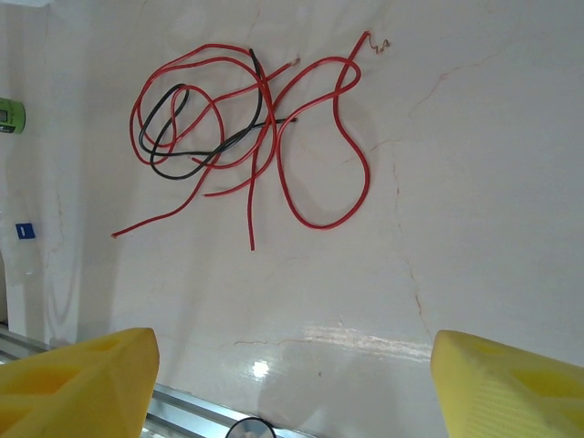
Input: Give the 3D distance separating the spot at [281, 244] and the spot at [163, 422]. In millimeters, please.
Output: 259
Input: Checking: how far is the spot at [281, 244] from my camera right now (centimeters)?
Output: 29.4
